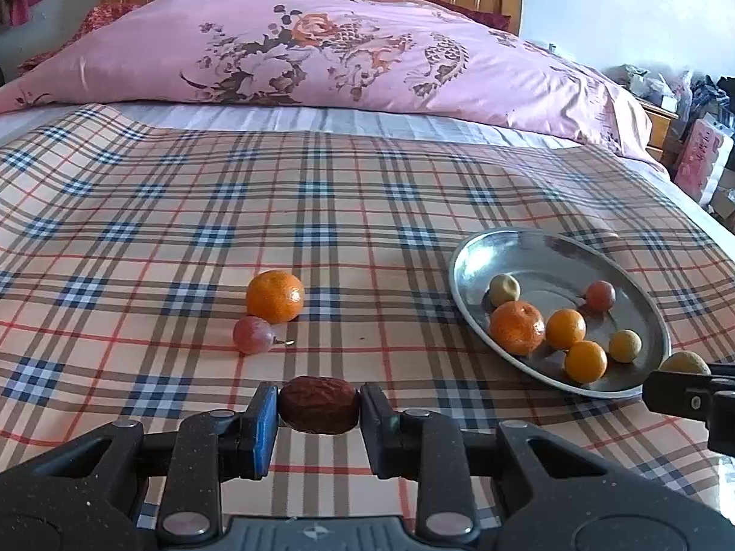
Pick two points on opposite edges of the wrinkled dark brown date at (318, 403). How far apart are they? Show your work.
Real size ~ 1.7 cm
Edge pixels: (317, 432), (319, 376)
Size in the image = sqrt((319 - 317)**2 + (432 - 376)**2) = 56 px
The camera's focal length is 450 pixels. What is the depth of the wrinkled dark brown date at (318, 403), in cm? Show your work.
Depth = focal length * real size / size in the image = 450 * 1.7 / 56 = 13.7 cm
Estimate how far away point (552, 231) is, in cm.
45.2
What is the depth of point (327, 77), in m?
0.798
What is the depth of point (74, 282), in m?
0.353
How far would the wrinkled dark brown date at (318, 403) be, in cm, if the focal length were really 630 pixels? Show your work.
Depth = focal length * real size / size in the image = 630 * 1.7 / 56 = 19.1 cm
